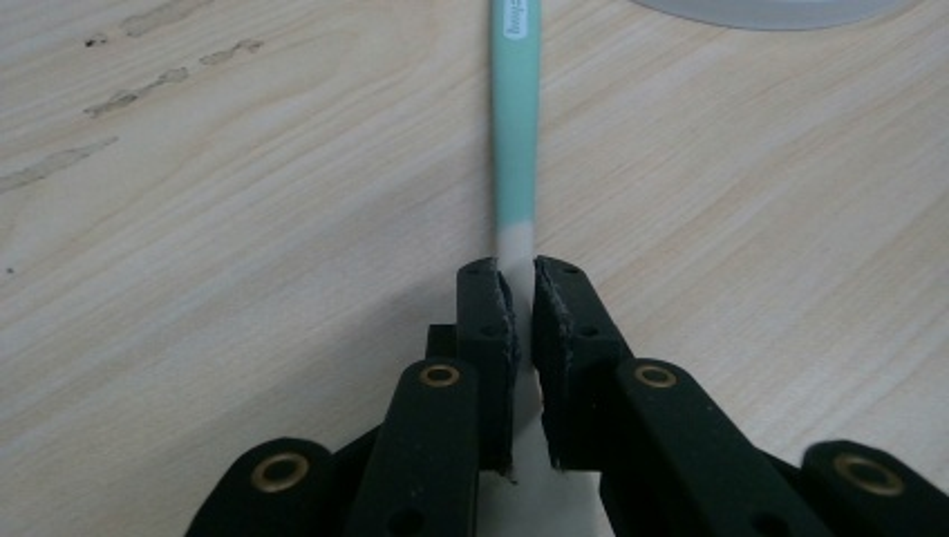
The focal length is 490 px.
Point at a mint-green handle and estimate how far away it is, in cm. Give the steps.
Position in the image: (511, 177)
Edge pixels: (493, 114), (538, 114)
Span in pixels = 538 - 493 = 45 px
Real span ≈ 1.3 cm
Depth = focal length × real span / span in pixels = 490 × 1.3 / 45 = 14.2 cm
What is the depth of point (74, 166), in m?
0.130
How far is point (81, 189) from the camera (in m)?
0.128
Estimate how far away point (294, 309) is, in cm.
12.1
